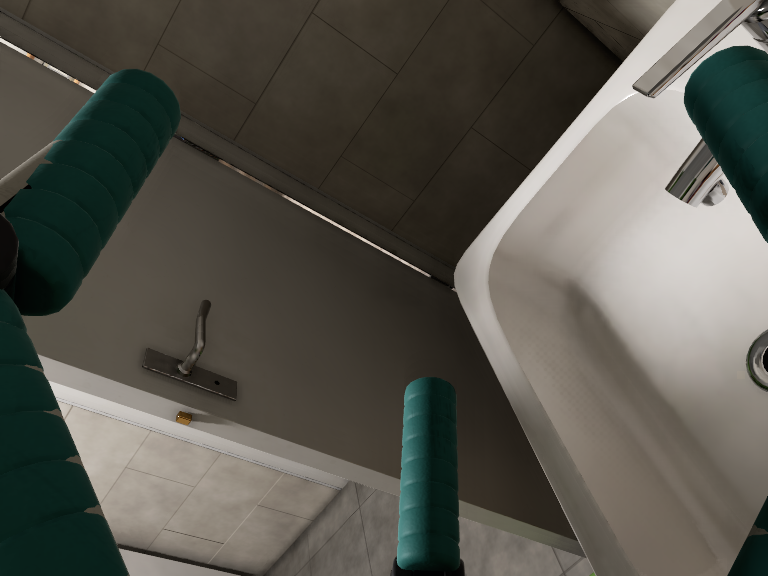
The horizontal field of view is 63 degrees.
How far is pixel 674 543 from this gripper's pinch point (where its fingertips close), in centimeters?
47.9

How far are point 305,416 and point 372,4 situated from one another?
96.2 cm

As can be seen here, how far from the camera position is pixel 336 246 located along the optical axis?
5.399 feet

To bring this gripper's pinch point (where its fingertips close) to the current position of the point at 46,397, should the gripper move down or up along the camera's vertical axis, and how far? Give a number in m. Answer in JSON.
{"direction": "down", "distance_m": 0.026}

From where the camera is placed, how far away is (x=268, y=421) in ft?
3.205

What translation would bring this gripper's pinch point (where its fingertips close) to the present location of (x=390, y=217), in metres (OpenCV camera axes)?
(0.010, -0.185, 1.626)

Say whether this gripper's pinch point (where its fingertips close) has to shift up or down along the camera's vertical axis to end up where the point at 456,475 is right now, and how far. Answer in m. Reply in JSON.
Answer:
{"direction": "down", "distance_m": 0.059}

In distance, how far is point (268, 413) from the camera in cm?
99.1

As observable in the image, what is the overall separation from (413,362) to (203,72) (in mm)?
832

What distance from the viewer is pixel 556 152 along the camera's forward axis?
0.713m

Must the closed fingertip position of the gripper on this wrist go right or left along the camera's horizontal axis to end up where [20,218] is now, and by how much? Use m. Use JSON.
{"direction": "left", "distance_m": 0.054}

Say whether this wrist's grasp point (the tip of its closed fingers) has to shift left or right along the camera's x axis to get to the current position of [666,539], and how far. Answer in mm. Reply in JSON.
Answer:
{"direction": "right", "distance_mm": 215}

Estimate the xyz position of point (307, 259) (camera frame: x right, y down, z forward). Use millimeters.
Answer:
(-182, -68, 1483)

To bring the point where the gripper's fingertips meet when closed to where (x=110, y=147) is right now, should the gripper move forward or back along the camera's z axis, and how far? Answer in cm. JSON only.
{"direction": "back", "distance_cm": 3.7}

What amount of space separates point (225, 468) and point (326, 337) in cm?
114.4

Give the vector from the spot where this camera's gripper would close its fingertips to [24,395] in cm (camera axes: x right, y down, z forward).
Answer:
(-4.6, 2.5, -6.4)

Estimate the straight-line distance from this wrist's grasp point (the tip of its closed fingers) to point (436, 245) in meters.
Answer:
1.716

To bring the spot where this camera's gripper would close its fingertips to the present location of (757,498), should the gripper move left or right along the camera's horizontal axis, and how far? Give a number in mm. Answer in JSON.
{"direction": "right", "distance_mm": 302}

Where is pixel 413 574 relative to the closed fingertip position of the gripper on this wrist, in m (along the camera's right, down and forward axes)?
(-0.002, 0.077, 0.007)

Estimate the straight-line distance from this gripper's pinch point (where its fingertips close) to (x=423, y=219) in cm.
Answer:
166.2
